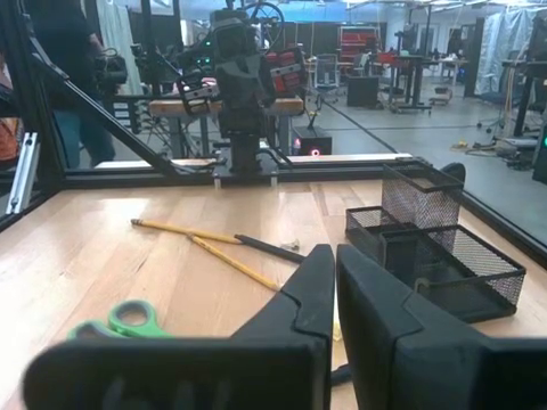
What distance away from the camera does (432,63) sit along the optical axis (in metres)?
4.43

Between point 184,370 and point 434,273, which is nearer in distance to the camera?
point 184,370

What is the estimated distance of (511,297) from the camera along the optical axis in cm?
34.4

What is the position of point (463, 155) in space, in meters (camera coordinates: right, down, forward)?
(2.063, -0.538, 3.858)

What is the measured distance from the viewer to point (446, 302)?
0.34 metres

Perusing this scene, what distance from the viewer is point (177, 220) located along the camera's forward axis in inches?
22.78

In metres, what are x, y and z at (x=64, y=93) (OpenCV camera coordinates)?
(-0.360, -0.192, 0.664)

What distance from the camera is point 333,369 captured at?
29.6 cm

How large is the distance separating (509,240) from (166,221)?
0.49 metres

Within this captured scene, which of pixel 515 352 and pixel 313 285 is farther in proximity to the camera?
pixel 313 285

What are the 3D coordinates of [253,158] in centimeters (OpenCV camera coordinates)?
(-3.7, -8.8, 71.3)

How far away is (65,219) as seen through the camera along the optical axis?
59.7 cm

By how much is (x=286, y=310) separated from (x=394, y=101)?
5137mm

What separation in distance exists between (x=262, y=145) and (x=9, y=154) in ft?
11.60

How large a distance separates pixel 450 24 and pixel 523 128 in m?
1.56

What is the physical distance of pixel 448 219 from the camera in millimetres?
433

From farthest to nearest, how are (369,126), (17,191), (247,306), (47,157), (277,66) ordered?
(369,126) → (47,157) → (17,191) → (277,66) → (247,306)

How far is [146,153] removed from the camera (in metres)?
0.71

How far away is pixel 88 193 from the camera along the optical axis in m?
0.71

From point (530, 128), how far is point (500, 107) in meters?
0.54

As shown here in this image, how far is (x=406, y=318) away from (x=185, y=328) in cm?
32.2

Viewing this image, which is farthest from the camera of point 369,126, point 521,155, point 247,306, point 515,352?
point 369,126

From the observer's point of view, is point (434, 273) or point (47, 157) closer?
point (434, 273)
